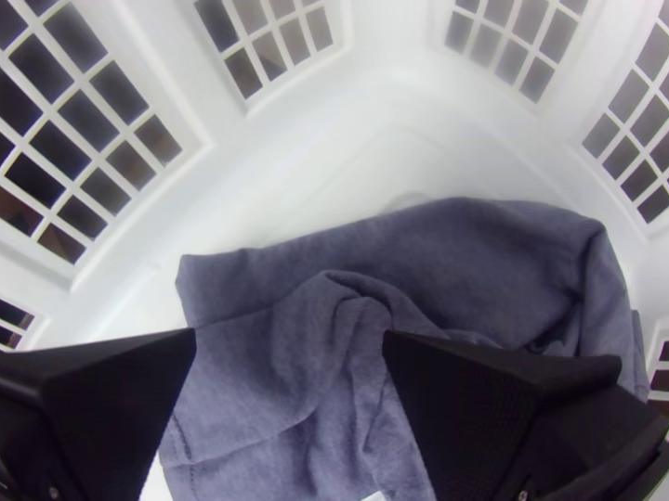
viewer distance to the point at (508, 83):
0.182 m
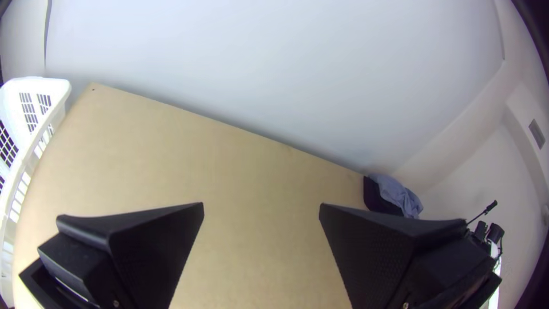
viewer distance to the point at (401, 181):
1.182 m
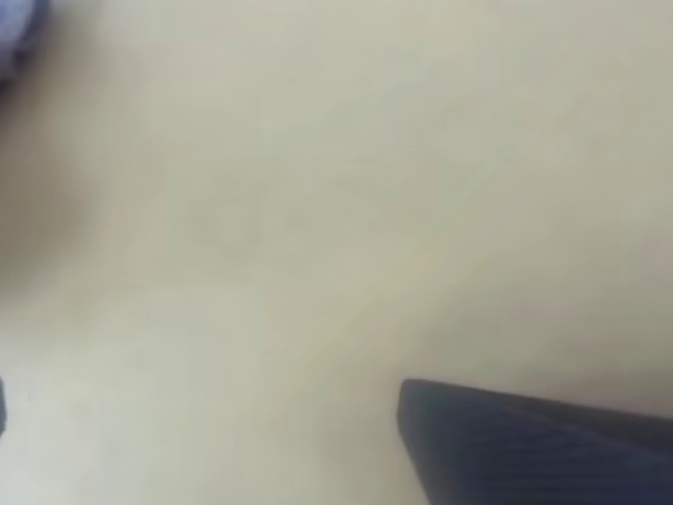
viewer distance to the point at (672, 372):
0.126 m
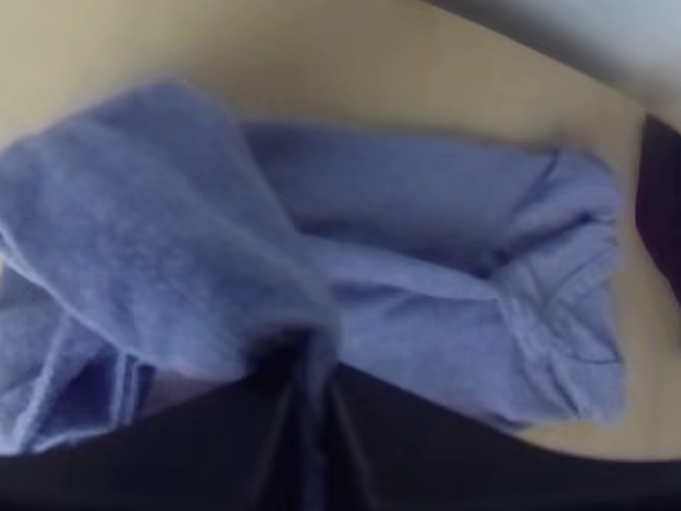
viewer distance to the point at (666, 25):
0.671 m
